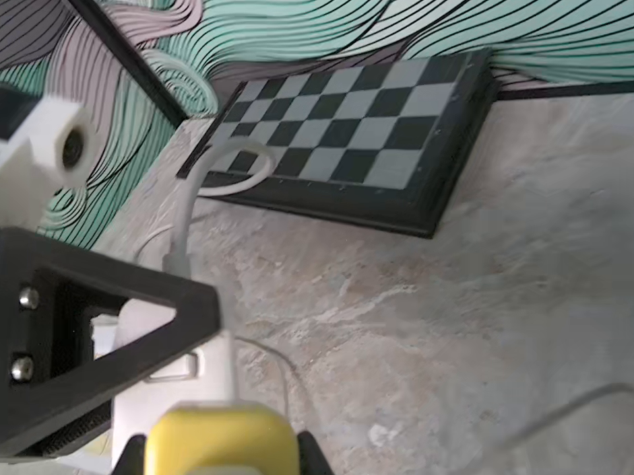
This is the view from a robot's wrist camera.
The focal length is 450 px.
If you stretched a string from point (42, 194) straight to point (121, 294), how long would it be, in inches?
around 3.1in
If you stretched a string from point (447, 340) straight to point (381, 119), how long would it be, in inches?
around 8.3in
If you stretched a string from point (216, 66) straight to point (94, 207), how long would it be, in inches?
around 12.6in
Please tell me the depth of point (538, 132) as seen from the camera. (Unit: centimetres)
around 42.9cm
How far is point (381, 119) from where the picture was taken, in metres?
around 0.472m
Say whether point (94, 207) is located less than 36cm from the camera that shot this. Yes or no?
no
